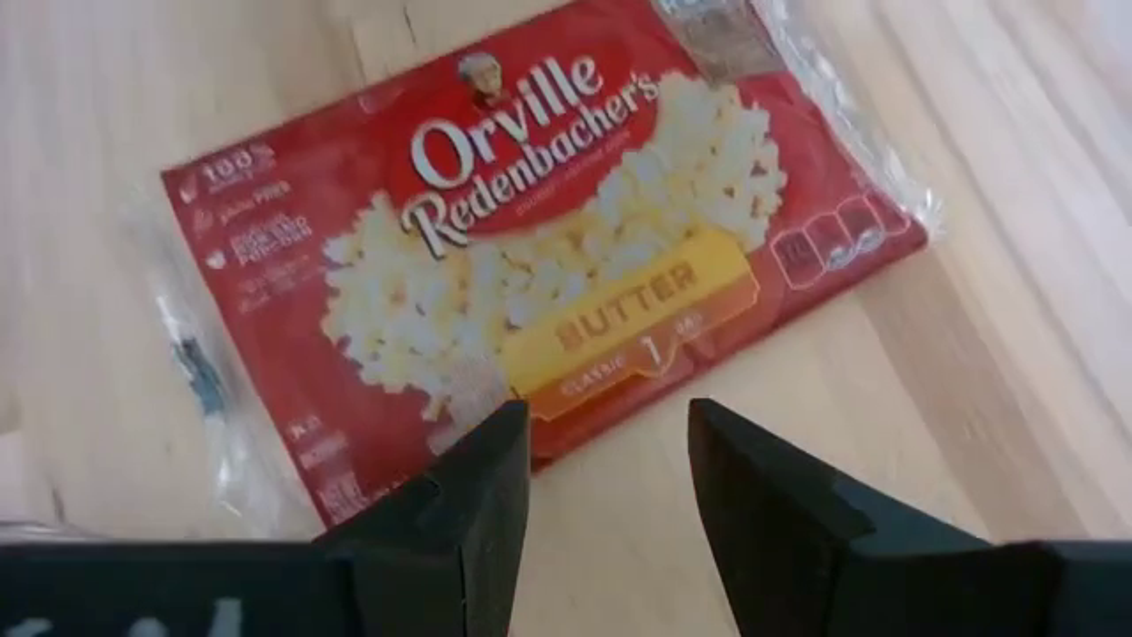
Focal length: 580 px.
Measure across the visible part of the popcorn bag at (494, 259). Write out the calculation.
True span ≈ 18.9 cm
Edges: (193, 385), (851, 111)
Span in the image = sqrt((851 - 193)^2 + (385 - 111)^2) = 713 px
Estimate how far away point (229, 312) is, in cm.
12.6
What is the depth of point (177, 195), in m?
0.133
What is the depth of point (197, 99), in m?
0.152
